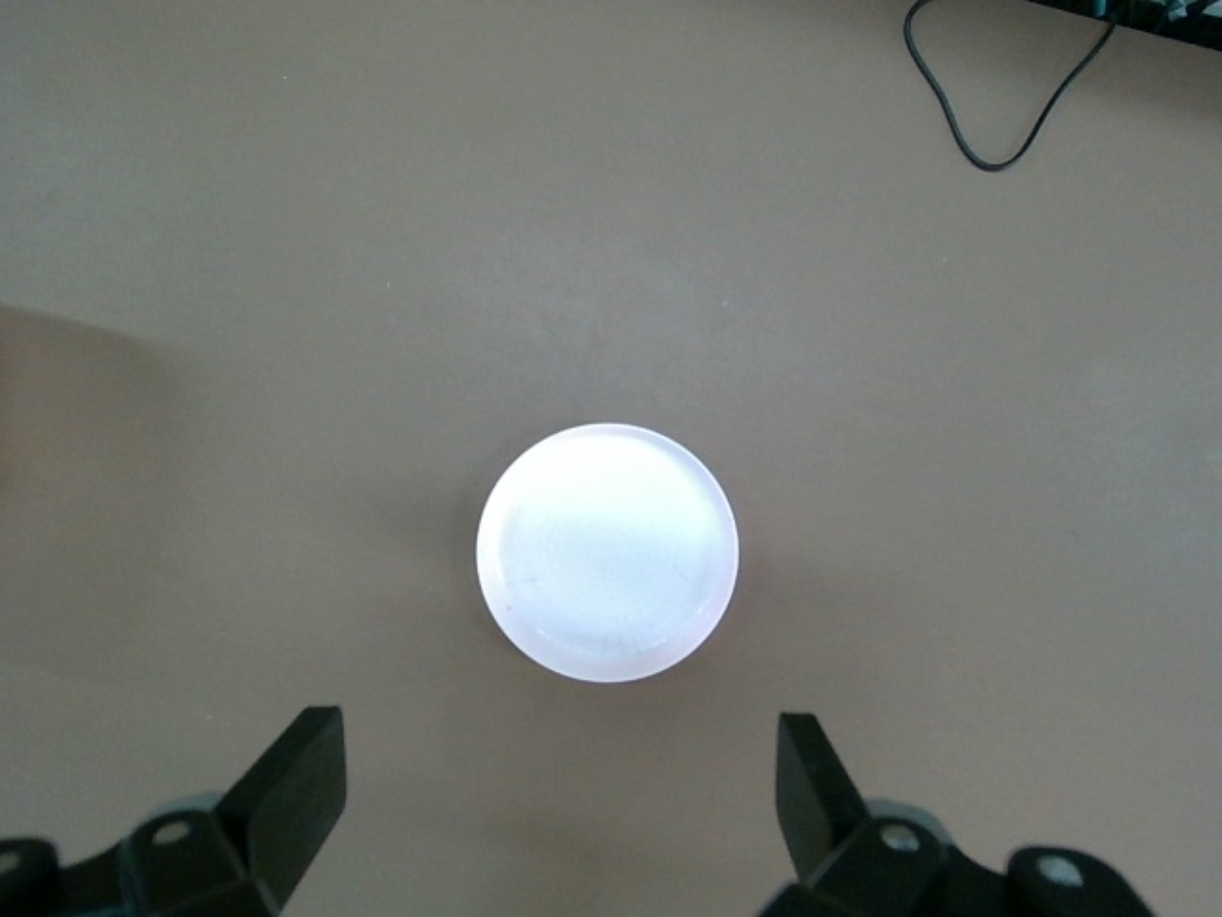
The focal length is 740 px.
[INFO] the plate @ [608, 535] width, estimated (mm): 186
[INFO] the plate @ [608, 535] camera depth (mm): 532
